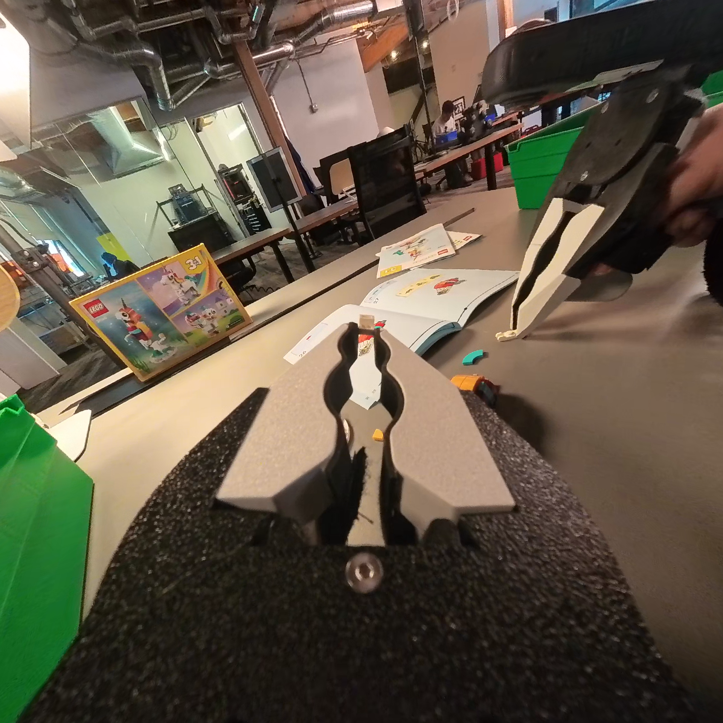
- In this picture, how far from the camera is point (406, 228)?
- roughly 72.4cm
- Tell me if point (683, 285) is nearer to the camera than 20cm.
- no
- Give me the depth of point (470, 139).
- roughly 301.5cm
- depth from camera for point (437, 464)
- roughly 7.2cm
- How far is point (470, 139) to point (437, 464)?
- roughly 384.2cm
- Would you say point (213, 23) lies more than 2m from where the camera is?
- yes
